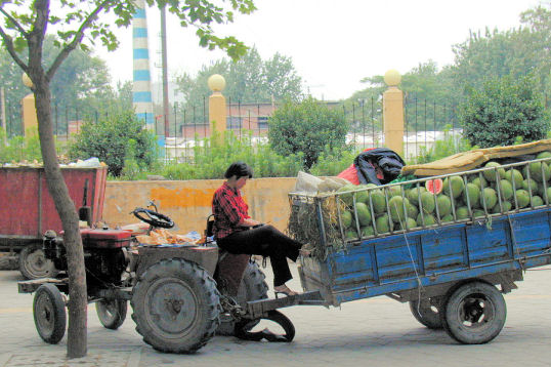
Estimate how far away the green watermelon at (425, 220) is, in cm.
731.2
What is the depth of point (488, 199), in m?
7.39
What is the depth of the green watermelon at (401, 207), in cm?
728.1
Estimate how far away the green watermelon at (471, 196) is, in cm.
737.9
